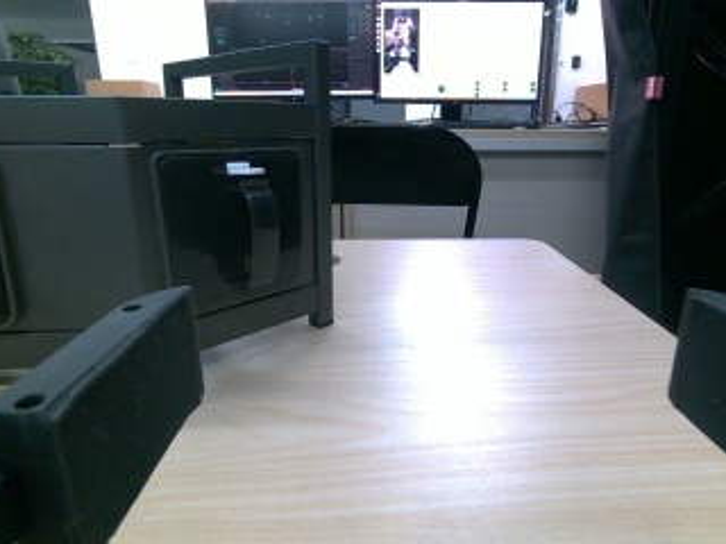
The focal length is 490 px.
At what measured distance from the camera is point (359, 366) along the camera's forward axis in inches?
9.57

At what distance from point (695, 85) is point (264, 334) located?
133.6 cm

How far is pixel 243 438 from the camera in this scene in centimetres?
18.7

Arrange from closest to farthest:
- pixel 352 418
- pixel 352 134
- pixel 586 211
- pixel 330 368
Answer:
1. pixel 352 418
2. pixel 330 368
3. pixel 352 134
4. pixel 586 211

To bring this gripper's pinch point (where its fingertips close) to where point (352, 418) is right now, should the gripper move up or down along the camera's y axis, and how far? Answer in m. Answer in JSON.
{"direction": "down", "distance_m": 0.052}

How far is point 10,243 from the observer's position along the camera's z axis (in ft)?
0.677

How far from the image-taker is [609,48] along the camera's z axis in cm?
127.3

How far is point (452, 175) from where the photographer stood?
99.3 cm

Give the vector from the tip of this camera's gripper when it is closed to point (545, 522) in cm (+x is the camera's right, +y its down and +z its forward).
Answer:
(4.0, 6.9, 3.3)

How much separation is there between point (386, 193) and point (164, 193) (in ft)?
2.842

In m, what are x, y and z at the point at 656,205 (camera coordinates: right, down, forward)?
(0.758, -0.173, 1.228)

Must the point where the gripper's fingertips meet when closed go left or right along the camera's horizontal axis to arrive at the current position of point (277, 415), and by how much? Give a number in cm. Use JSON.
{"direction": "left", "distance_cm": 4.9}

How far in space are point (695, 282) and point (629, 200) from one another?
10.55 inches

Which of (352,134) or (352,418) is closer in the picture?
(352,418)

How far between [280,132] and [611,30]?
1334 millimetres

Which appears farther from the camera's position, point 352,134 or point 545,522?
point 352,134

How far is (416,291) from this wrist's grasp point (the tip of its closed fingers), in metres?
0.244

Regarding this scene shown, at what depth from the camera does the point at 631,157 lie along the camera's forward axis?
1.231 meters

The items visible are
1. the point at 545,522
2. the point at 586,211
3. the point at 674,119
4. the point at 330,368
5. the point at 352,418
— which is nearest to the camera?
the point at 545,522

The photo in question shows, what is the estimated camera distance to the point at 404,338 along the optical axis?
27.5 centimetres

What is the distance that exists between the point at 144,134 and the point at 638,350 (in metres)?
0.261

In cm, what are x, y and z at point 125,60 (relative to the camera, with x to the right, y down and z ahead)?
(-193.6, -173.9, 412.7)

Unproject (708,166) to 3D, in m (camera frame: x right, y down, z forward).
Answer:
(0.849, -0.259, 1.160)

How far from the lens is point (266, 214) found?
0.215 m

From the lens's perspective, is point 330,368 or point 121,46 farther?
point 121,46

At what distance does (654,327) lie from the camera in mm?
288

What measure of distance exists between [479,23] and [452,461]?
1.843 metres
